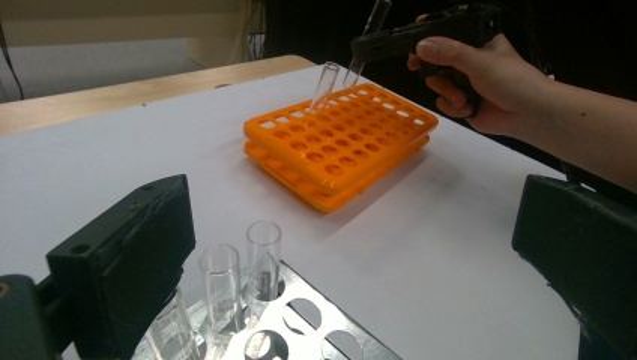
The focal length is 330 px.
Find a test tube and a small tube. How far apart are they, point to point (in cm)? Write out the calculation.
Test tube: at (263, 230), depth ≈ 14.5 cm
Small tube: at (331, 68), depth ≈ 31.0 cm
Difference in the image plane ≈ 13.4 cm
Depth difference = 31.0 − 14.5 = 16.5 cm
Total distance = √(difference in the image plane² + depth difference²) = √(13.4² + 16.5²) = 21.3 cm
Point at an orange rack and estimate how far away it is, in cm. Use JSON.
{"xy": [328, 149], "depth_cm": 32.7}
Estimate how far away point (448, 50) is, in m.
0.294
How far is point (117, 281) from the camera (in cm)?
6.0
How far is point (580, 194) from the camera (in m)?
0.074
